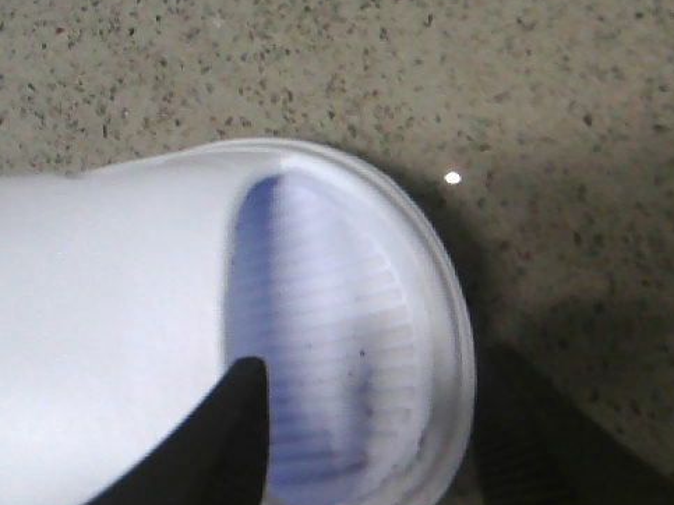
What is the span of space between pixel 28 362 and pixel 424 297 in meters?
0.084

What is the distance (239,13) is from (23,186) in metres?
0.087

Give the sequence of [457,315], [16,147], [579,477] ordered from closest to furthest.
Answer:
[579,477], [457,315], [16,147]

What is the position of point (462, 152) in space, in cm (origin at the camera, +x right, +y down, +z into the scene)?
(3.3, -2.6, 17.7)

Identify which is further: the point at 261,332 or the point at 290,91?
the point at 290,91

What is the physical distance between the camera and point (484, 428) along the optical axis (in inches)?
4.29

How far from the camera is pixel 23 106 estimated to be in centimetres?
24.0

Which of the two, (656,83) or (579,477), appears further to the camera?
(656,83)

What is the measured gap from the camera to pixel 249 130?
20.4 cm

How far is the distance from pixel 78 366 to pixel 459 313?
0.262ft

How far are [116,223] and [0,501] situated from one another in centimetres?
6.1

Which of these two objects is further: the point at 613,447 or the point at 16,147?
the point at 16,147

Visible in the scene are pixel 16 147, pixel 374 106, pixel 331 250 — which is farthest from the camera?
pixel 16 147

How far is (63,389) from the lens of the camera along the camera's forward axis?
0.147 metres

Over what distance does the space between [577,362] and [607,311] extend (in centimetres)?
1.4

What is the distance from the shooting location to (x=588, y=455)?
0.259ft

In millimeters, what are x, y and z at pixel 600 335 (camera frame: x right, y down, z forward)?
(60, 19, 155)

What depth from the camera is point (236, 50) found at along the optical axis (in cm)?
21.2

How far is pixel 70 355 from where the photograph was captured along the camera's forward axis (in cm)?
14.8

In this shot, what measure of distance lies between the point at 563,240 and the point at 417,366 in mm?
50

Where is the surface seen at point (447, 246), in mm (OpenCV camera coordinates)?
(28, -2, 174)

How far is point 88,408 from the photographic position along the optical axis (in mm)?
145

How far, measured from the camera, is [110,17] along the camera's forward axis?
0.235 meters
